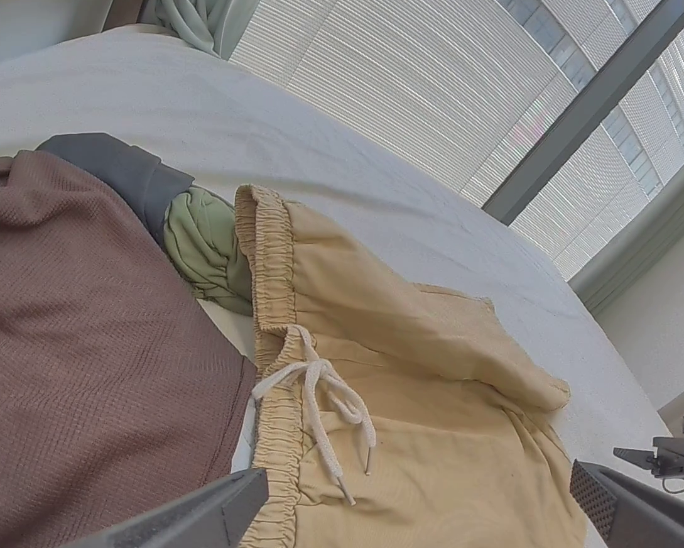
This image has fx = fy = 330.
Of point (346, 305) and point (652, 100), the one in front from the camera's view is point (346, 305).
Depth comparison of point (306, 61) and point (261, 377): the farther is point (306, 61).
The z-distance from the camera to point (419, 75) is 113 centimeters.
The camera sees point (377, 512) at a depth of 19 centimeters.
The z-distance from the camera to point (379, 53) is 107 centimeters.
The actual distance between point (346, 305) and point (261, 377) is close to 8 centimeters.
